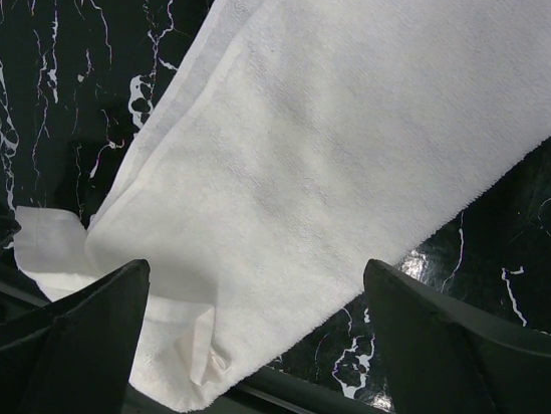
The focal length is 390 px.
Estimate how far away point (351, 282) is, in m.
0.252
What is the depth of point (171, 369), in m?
0.289
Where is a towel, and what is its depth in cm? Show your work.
Position in the image: (339, 109)
Endpoints: (209, 15), (406, 249)
Size in the image = √((406 − 209)² + (249 − 15)²) = 306 px
Actual size ≈ 19.2 cm
Depth = focal length × actual size ÷ size in the image = 390 × 19.2 ÷ 306 = 24.5 cm
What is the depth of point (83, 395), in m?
0.095
